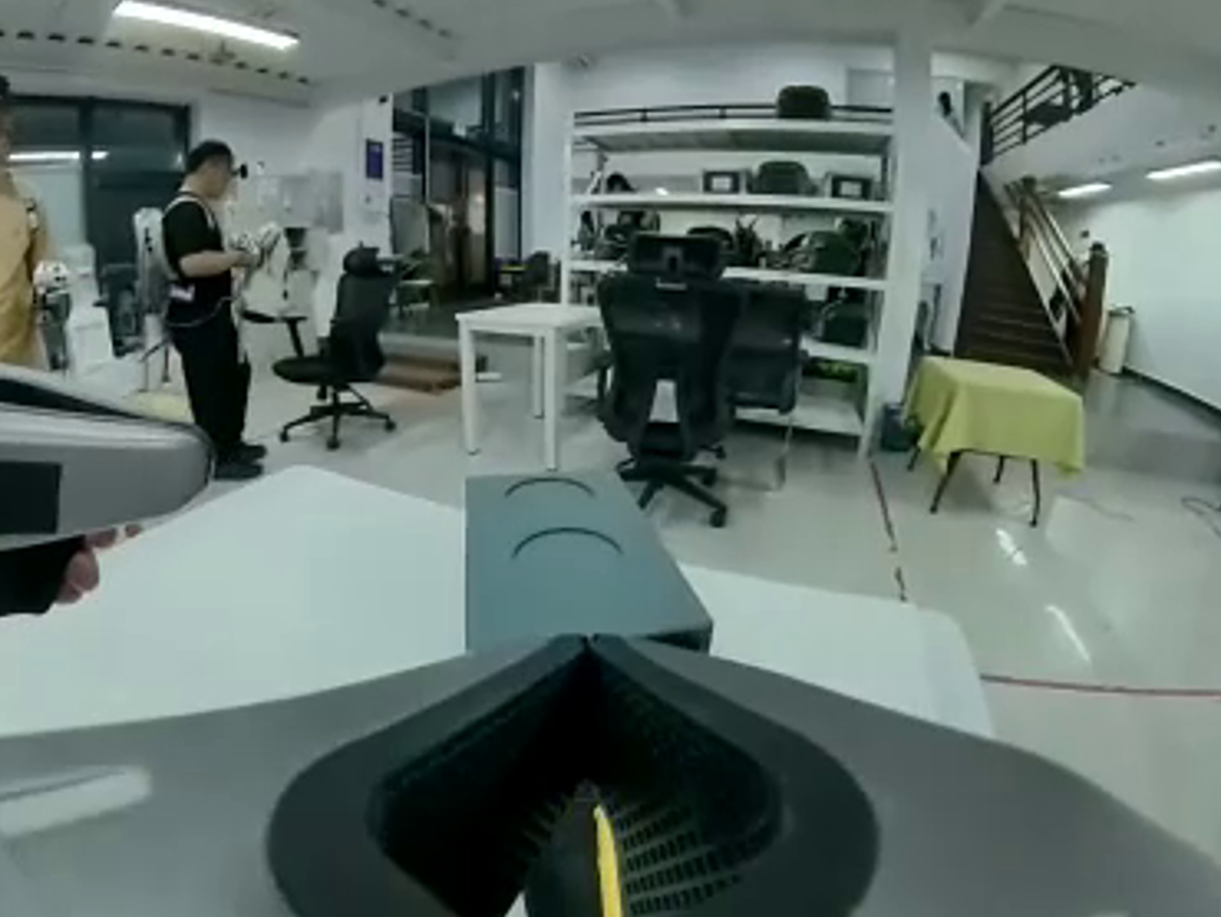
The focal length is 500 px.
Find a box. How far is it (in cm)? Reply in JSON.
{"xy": [575, 559], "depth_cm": 36.2}
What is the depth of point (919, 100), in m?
2.601
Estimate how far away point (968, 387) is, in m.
1.913
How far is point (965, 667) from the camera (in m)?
0.324
